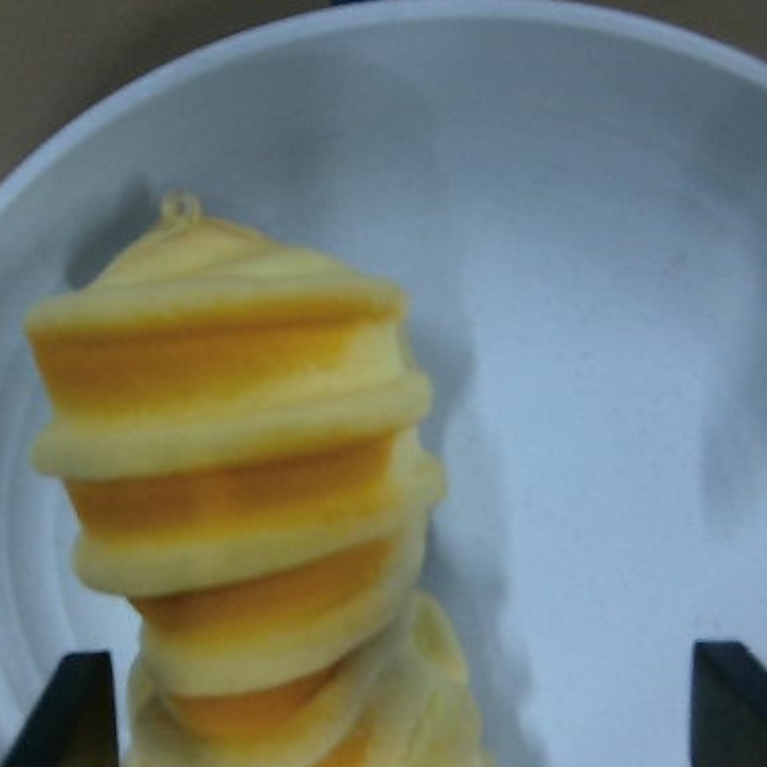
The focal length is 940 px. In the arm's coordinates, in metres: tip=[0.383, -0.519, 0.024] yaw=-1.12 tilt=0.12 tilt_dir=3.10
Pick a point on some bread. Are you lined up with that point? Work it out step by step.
Bread: pixel (243, 510)
Where the gripper would land: (398, 674)
Error right in the image: about -0.020 m
Error up in the image: about 0.041 m
Image right, in the arm's axes = (cos(yaw), sin(yaw)) = (cos(-1.12), sin(-1.12)) = (0.436, -0.900)
Image up, in the arm's axes = (-sin(yaw), cos(yaw)) = (0.900, 0.436)
Move = error right * image right + error up * image up = -0.020 * (0.436, -0.900) + 0.041 * (0.900, 0.436) = (0.028, 0.036) m
Goal = tip + move = (0.383, -0.519) + (0.028, 0.036) = (0.411, -0.483) m
Distance to move = sqrt(0.028^2 + 0.036^2) = 0.046 m
Lined up (within 0.02 m)? 0.046 >= 0.02, so no
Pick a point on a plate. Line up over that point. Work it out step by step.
Plate: pixel (649, 349)
Where the gripper would land: (398, 674)
Error right in the image: about 0.046 m
Error up in the image: about 0.051 m
Image right, in the arm's axes = (cos(yaw), sin(yaw)) = (cos(-1.12), sin(-1.12)) = (0.436, -0.900)
Image up, in the arm's axes = (-sin(yaw), cos(yaw)) = (0.900, 0.436)
Move = error right * image right + error up * image up = 0.046 * (0.436, -0.900) + 0.051 * (0.900, 0.436) = (0.066, -0.019) m
Goal = tip + move = (0.383, -0.519) + (0.066, -0.019) = (0.449, -0.538) m
Distance to move = sqrt(0.066^2 + (-0.019)^2) = 0.069 m
Lined up before moving (within 0.02 m)? 0.069 >= 0.02, so no
